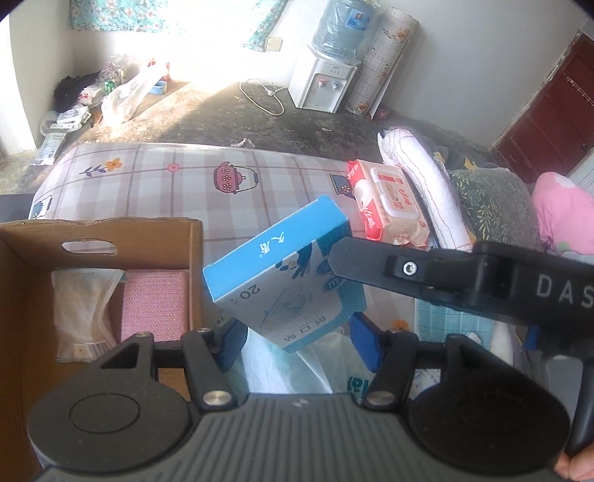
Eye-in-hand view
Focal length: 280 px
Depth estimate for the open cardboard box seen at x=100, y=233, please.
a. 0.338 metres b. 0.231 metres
b

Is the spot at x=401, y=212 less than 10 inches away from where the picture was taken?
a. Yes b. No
b

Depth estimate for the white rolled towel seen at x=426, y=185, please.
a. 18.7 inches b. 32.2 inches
a

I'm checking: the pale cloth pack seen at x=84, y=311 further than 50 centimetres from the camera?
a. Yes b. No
b

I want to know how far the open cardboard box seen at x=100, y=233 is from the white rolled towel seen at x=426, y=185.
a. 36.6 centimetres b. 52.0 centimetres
b

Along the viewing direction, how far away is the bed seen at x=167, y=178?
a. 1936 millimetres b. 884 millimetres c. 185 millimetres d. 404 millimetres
d

